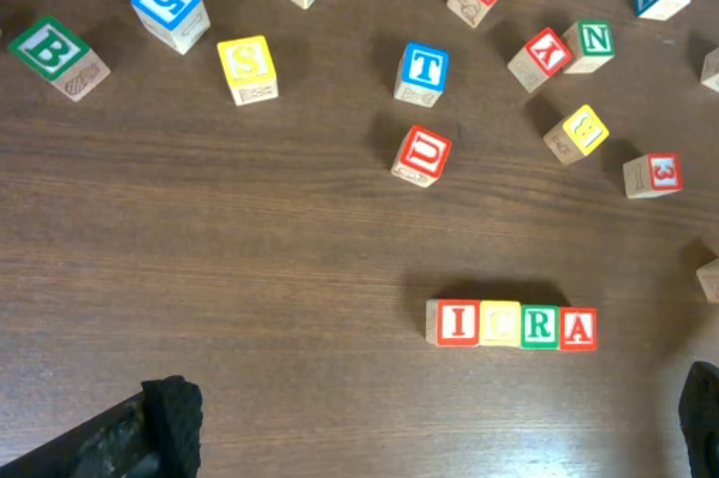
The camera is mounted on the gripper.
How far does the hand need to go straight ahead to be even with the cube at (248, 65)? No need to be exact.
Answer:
Roughly 241 mm ahead of the tips.
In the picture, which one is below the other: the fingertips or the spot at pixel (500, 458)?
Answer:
In the picture, the spot at pixel (500, 458) is below the fingertips.
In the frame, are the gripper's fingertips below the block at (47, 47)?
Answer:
Yes.
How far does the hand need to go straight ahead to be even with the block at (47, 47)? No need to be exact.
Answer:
Roughly 216 mm ahead of the tips.
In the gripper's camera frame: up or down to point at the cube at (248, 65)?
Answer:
Go up to aim at the cube at (248, 65).
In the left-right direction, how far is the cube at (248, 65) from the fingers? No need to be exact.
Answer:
Maybe 114 mm to the left.
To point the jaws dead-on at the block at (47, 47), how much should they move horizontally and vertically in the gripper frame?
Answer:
Go 221 mm to the left and 55 mm up.
